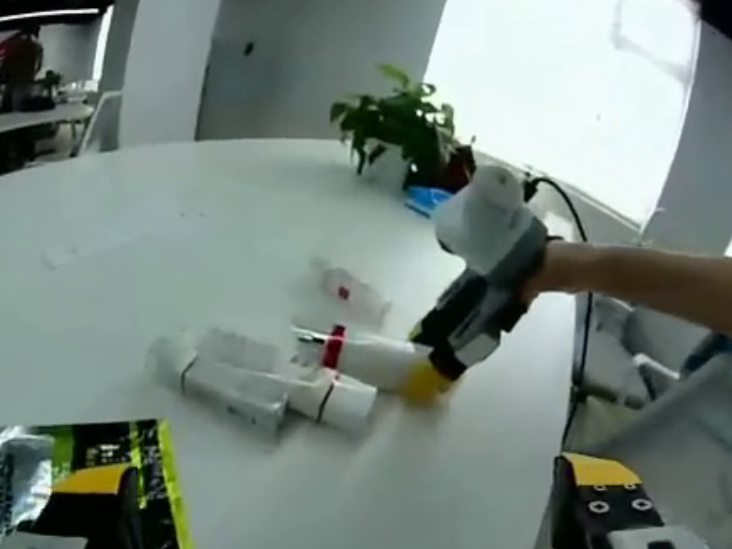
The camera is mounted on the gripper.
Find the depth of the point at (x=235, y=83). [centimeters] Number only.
288.2

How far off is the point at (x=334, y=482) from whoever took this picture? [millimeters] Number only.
221

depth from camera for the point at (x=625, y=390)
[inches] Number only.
42.0

